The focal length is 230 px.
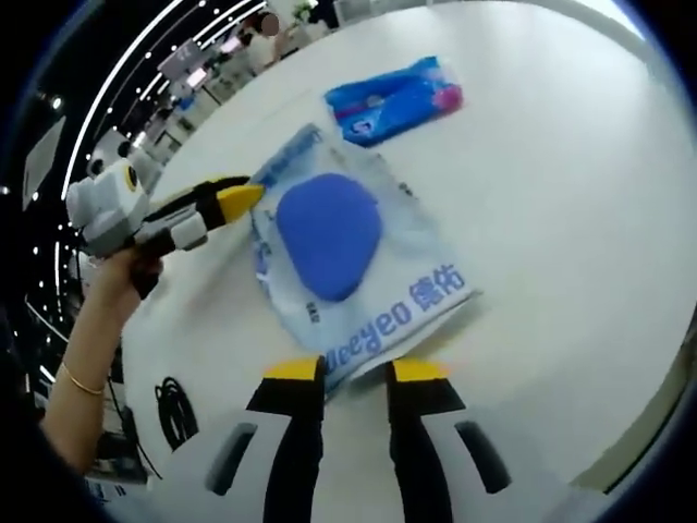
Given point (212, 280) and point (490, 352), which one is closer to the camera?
point (490, 352)

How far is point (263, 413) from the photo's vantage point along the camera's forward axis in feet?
0.21

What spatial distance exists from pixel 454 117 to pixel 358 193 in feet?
0.41

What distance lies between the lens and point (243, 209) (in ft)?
0.65

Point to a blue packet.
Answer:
(392, 100)

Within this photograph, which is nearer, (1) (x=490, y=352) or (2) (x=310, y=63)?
(1) (x=490, y=352)

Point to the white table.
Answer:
(566, 185)

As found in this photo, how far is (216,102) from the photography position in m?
2.42

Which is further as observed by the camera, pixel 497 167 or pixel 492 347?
pixel 497 167

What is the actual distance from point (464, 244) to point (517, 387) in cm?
9.0

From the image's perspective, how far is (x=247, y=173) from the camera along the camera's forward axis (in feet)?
0.90

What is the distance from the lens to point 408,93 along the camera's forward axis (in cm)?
17.9

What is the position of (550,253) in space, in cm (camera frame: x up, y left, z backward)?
(0.2, -11.8, -10.1)

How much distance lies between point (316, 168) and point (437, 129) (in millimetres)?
114

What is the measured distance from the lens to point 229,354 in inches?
6.72

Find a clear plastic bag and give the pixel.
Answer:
[419,300]

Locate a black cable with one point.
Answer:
(172,405)

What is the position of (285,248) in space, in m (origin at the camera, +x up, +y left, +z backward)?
(0.006, 0.053, -0.177)

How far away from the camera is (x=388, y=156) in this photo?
18.1 cm

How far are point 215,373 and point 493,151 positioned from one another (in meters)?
0.31

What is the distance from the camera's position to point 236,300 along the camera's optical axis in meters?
0.19
